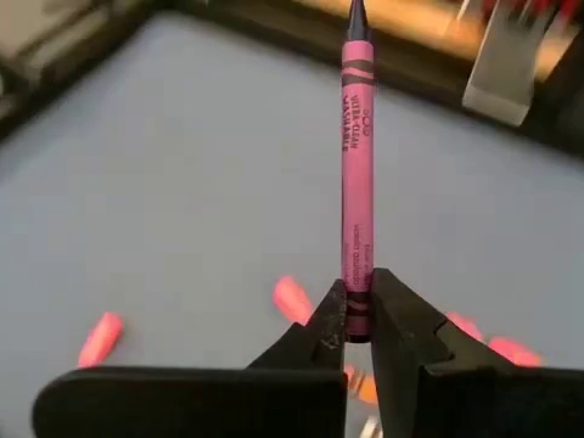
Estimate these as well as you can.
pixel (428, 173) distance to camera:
28 centimeters
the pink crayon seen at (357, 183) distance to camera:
10 centimeters
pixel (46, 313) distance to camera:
21 centimeters
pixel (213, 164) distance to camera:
27 centimeters
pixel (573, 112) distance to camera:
28 centimeters
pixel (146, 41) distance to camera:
34 centimeters
